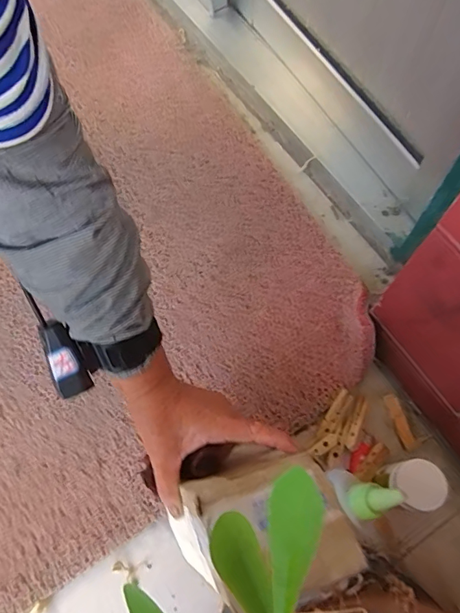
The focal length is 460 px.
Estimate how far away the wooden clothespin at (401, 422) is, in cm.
57.0
